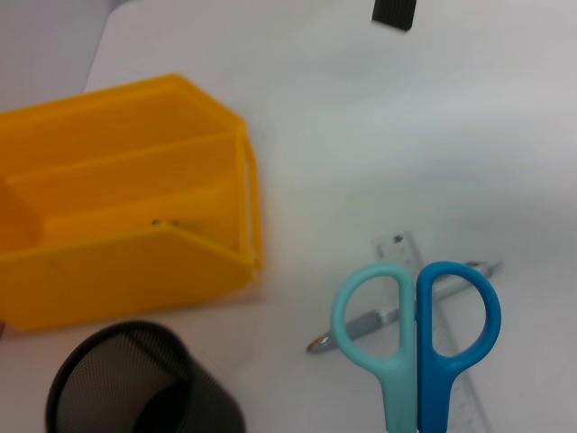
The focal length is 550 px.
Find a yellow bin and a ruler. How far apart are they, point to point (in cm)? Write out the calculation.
Yellow bin: at (129, 184), depth ~ 47.5 cm
Ruler: at (395, 247), depth ~ 41.1 cm
Difference across the image ~ 22.2 cm
Depth difference = 47.5 - 41.1 = 6.4 cm
Straight-line distance = sqrt(difference across the image**2 + depth difference**2) = sqrt(22.2**2 + 6.4**2) = 23.1 cm
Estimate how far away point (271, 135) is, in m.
0.511
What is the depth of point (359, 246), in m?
0.423
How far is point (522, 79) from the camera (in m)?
0.481
